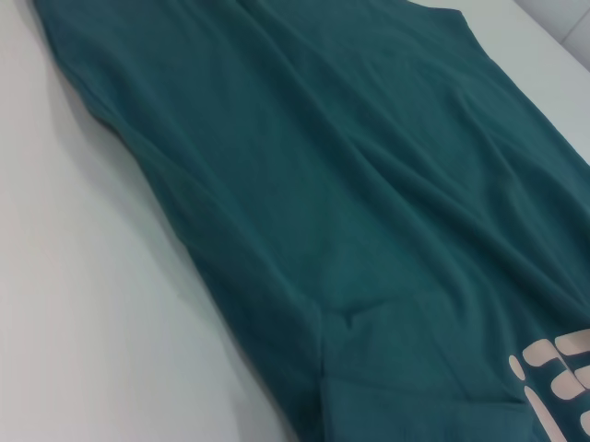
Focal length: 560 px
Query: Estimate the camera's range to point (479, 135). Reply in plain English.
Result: Roughly 479 millimeters from the viewpoint.
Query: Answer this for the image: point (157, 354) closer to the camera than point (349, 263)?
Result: Yes.
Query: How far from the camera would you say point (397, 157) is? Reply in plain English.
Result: 390 millimeters.
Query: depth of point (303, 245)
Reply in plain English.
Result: It's about 278 millimeters away.
